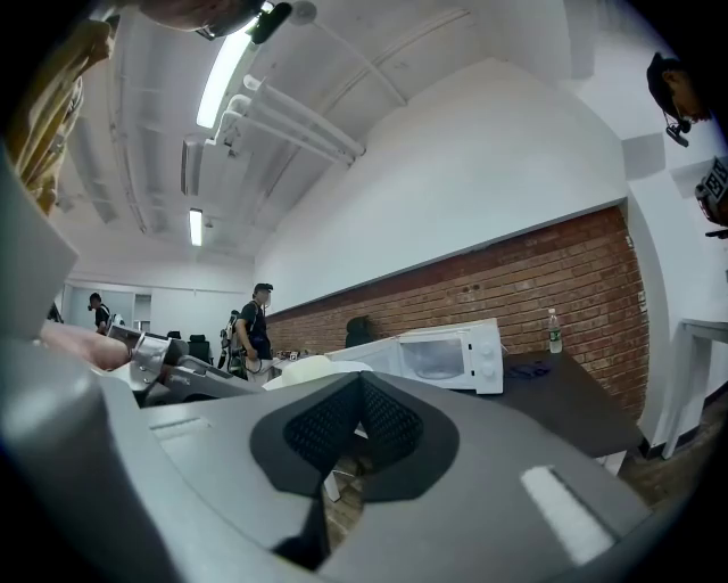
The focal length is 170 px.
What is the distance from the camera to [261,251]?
13.113 feet

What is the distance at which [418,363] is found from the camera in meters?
0.82

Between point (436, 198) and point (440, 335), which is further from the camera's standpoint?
point (436, 198)

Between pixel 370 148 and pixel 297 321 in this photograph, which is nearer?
pixel 370 148

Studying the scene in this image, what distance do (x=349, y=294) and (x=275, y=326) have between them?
7.785ft

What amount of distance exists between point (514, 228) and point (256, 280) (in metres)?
4.99

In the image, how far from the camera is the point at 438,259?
1064mm

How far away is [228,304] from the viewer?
388.1 centimetres

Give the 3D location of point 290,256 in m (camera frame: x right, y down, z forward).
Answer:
(-1.179, -0.502, 2.584)

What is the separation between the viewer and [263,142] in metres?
1.58

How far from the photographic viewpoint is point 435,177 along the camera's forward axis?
1.05 m

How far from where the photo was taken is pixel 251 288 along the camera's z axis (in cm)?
435.5

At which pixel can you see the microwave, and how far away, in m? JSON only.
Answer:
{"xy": [443, 355], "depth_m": 0.784}

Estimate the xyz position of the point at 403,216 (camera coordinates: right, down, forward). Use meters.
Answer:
(0.291, -0.540, 1.229)

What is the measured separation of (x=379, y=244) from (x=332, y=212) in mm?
860

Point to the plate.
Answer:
(348, 367)

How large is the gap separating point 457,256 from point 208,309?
5308 mm

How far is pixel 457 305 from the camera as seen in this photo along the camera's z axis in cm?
105.8

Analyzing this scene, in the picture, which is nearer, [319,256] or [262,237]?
[319,256]
